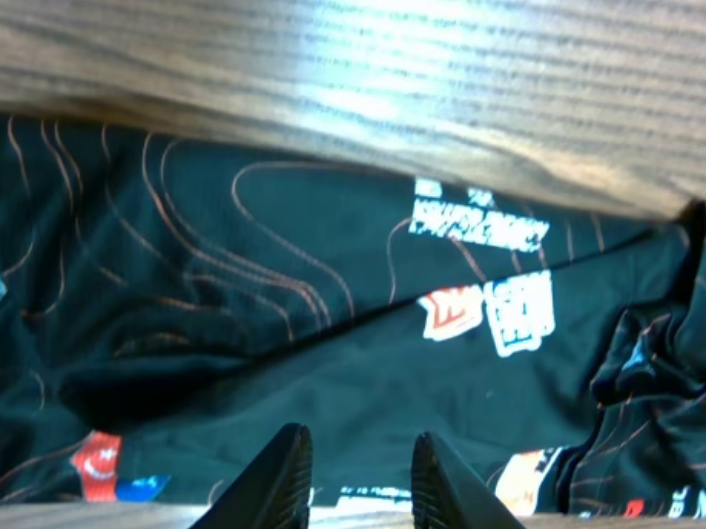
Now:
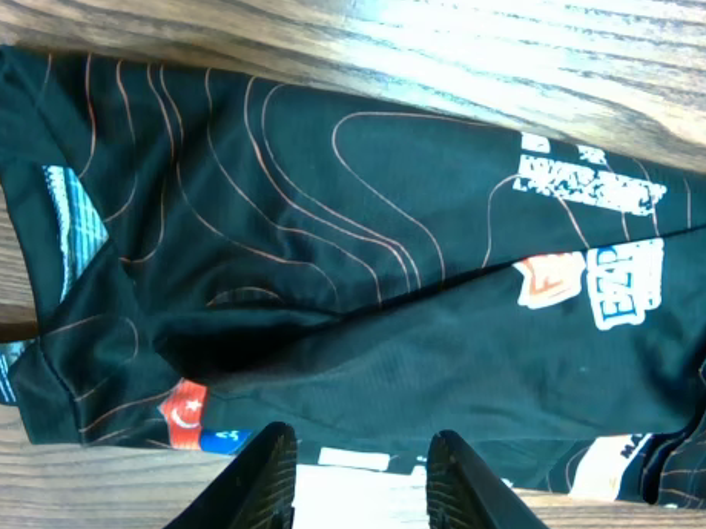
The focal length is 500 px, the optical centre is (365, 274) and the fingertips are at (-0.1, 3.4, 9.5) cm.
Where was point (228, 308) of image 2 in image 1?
[137, 356]
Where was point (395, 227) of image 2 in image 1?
[301, 270]
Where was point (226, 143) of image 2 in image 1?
[125, 196]
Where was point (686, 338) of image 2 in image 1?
[580, 359]
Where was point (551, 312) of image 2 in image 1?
[456, 342]
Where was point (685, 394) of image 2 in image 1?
[583, 411]
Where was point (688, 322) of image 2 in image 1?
[579, 345]
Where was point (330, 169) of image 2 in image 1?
[233, 218]
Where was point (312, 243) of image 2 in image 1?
[220, 289]
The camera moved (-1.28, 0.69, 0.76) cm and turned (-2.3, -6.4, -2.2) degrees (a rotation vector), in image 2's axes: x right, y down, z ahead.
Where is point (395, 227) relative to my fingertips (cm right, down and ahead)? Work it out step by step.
Match in image 1: (301, 270)
Lens distortion: small
With the camera's turn undone = (301, 270) rotated by (2.3, 6.4, 2.2) degrees = (358, 249)
Shift in x = 358 - 395 = -37 px
Pixels from centre = 358 - 365 = -7 px
Depth = (focal length * move right - pixels from centre * move ahead) / shift = (500 * (-1.28) - (-7) * 0.76) / (-37) = (-640 - (-5.32)) / (-37) = -634.68 / (-37) = 17.2 cm
Right of the camera = (x - centre x) * depth / focal length = (395 - 365) * 17.2 / 500 = 1.0 cm
Down from the camera = (y - centre y) * depth / focal length = (227 - 274) * 17.2 / 500 = -1.6 cm
Offset = (right, down, depth) - fingertips = (1.0, -1.6, 17.2) - (-0.1, 3.4, 9.5) = (1.1, -5.0, 7.7) cm
Between the fingers? no
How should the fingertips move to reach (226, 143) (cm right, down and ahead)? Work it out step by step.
Match in image 1: (125, 196)
Lens distortion: small
With the camera's turn undone = (125, 196) rotated by (2.3, 6.4, 2.2) degrees = (192, 171)
Shift in x = 192 - 226 = -34 px
Pixels from centre = 192 - 365 = -173 px
Depth = (focal length * move right - pixels from centre * move ahead) / shift = (500 * (-1.28) - (-173) * 0.76) / (-34) = (-640 - (-131.48)) / (-34) = -508.52 / (-34) = 15.0 cm
Right of the camera = (x - centre x) * depth / focal length = (226 - 365) * 15.0 / 500 = -4.2 cm
Down from the camera = (y - centre y) * depth / focal length = (143 - 274) * 15.0 / 500 = -3.9 cm
Offset = (right, down, depth) - fingertips = (-4.2, -3.9, 15.0) - (-0.1, 3.4, 9.5) = (-4.1, -7.3, 5.5) cm
Between the fingers? no
